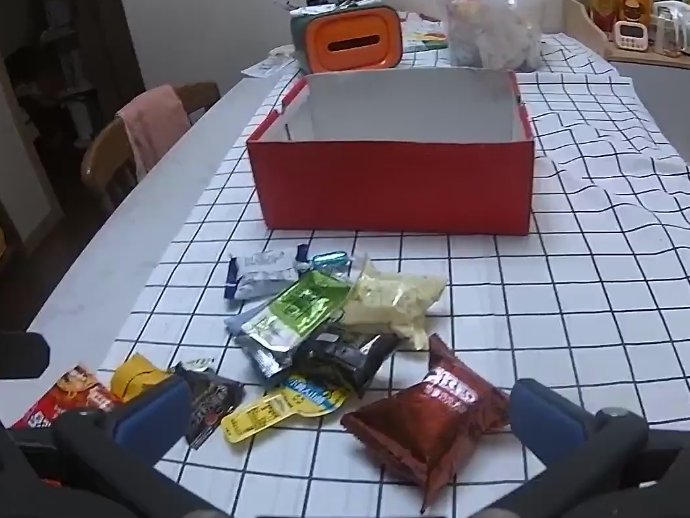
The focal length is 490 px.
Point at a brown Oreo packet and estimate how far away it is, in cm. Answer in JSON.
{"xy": [427, 429], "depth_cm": 27.3}
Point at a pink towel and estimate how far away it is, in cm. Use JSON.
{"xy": [156, 120], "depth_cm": 92.7}
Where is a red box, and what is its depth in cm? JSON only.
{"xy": [408, 150], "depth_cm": 43.1}
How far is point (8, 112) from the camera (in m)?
1.82
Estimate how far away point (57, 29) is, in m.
2.61
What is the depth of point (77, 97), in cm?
291.2
